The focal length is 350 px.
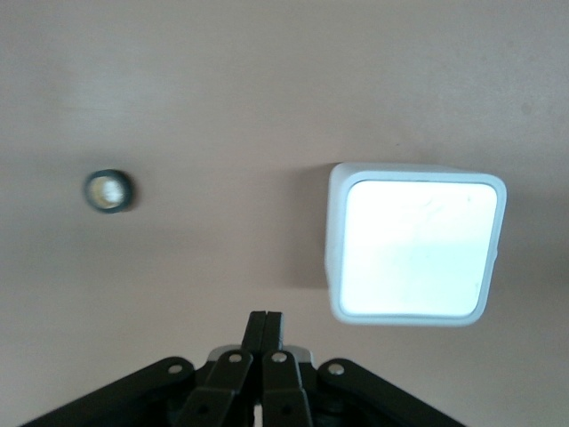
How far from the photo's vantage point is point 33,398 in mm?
511

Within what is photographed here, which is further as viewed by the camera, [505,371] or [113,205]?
[505,371]

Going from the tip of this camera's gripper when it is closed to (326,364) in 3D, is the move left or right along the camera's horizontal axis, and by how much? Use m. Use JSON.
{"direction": "right", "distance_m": 0.023}

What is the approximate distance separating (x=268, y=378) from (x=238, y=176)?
1.087ft

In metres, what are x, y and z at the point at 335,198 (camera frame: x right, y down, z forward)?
(0.048, -0.018, 0.340)

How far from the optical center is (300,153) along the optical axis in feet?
1.343

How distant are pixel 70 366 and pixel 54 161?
0.976 feet

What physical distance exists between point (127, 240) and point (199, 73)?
0.745ft

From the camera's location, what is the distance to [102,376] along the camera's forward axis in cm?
49.9

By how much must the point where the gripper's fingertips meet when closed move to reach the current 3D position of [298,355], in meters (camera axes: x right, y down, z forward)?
(0.017, 0.024, 0.050)

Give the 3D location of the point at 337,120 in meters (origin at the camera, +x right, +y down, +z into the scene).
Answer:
(0.058, -0.112, 0.399)

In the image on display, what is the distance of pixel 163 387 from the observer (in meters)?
0.101

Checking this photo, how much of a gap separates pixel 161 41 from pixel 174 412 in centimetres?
38.8

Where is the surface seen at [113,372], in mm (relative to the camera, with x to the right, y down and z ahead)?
(-253, 225, 497)

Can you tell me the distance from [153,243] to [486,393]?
516 mm

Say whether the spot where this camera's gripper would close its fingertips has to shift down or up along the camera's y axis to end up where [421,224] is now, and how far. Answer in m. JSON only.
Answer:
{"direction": "up", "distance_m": 0.056}

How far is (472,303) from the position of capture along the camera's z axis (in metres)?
0.322

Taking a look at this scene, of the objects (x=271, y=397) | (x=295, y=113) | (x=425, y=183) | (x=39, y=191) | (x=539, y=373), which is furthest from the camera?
(x=539, y=373)

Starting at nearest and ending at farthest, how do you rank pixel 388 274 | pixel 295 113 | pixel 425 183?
pixel 425 183 < pixel 388 274 < pixel 295 113

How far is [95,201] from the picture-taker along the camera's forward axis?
1.355ft

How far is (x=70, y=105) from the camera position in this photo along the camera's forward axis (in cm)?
39.9

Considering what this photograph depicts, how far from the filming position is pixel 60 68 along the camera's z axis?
38.9cm

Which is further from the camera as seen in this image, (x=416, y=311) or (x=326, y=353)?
(x=326, y=353)

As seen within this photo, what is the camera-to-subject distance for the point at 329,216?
41.5 cm

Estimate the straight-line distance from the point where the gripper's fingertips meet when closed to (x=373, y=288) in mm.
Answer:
181

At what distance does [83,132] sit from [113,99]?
0.182 feet

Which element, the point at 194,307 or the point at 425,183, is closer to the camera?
the point at 425,183
